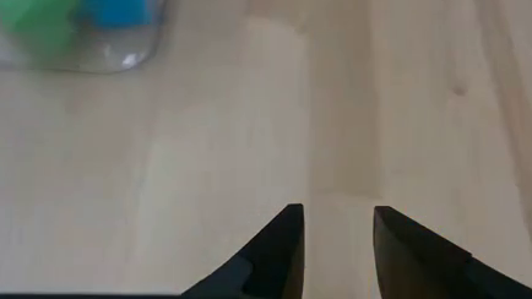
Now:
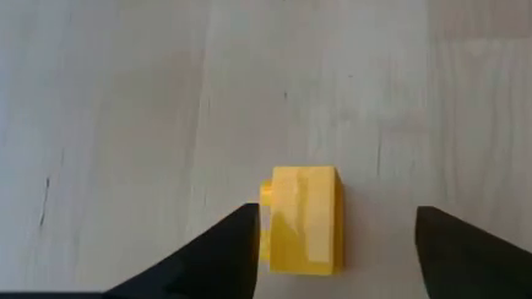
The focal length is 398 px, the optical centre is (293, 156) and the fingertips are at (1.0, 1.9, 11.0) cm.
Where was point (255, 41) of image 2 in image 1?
[185, 181]
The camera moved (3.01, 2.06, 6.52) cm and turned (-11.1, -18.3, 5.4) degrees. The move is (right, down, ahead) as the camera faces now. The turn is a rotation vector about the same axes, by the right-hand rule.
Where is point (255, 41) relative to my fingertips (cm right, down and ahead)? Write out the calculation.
Match in image 1: (185, 181)
Lens distortion: small
With the camera's turn undone = (185, 181) rotated by (11.1, 18.3, -5.4) degrees = (314, 107)
Parallax in y = 107 - 41 = 66 px
Pixels from centre = 107 - 156 = -49 px
Depth = (focal length * move down - pixels from centre * move ahead) / parallax = (398 * 2.06 - (-49) * 6.52) / 66 = (819.88 - (-319.48)) / 66 = 1139.36 / 66 = 17.3 cm
Right of the camera = (x - centre x) * depth / focal length = (255 - 293) * 17.3 / 398 = -1.7 cm
Down from the camera = (y - centre y) * depth / focal length = (41 - 156) * 17.3 / 398 = -5.0 cm
From the fingertips = (right, down, depth) - fingertips = (-1.7, -5.0, 17.3) - (1.0, 1.9, 11.0) = (-2.7, -6.9, 6.3) cm
Between the fingers? no
